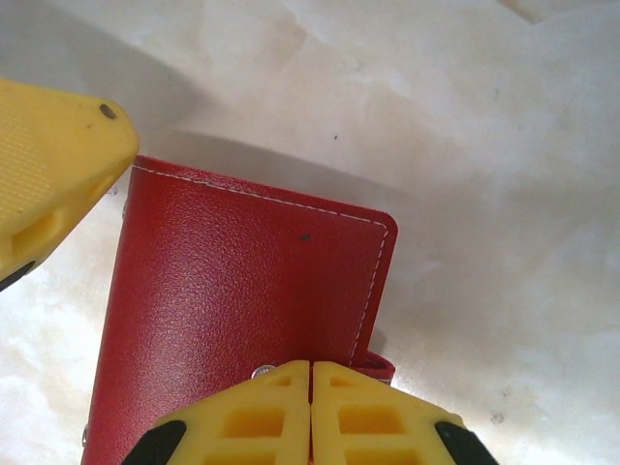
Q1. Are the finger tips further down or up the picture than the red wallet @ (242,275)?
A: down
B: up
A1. A

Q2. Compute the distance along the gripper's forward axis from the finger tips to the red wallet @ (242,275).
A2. 17 mm

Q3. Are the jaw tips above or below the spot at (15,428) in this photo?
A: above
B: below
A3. A

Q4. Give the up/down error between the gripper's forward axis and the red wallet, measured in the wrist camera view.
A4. up: 20 mm

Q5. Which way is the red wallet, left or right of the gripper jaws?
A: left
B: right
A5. A

